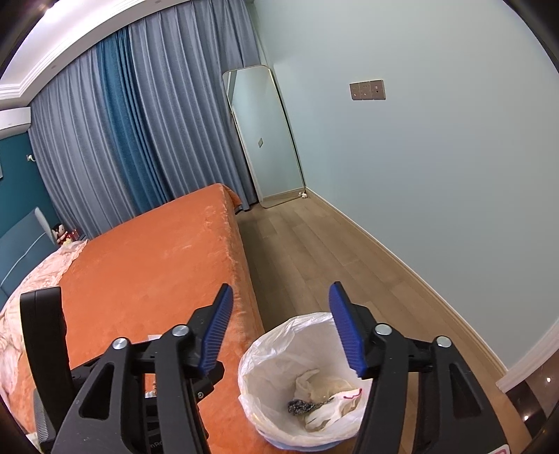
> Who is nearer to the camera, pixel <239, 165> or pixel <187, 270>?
pixel <187, 270>
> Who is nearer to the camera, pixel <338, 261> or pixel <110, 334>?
pixel <110, 334>
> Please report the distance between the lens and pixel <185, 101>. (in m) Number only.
1.57
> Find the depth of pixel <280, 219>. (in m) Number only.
1.90
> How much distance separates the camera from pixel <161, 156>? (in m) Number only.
1.71
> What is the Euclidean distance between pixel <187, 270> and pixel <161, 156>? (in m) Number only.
1.54
